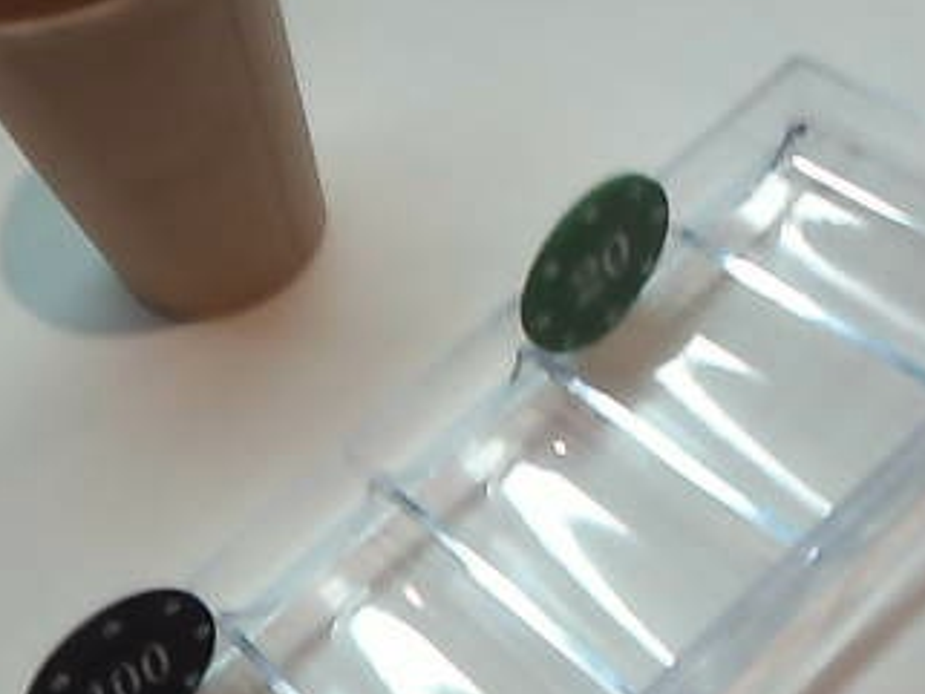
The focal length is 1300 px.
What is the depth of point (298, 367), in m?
0.287
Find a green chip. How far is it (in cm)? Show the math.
Pixel: (597, 254)
Opposite edges: (539, 346), (651, 178)
Apparent size = √((651 − 539)² + (346 − 178)²) = 202 px
True size ≈ 3.8 cm
Depth = focal length × true size ÷ apparent size = 1300 × 3.8 ÷ 202 = 24.5 cm
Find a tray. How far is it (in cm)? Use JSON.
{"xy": [508, 637], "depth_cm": 24.0}
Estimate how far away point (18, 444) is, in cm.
29.3
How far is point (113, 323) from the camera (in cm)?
30.6
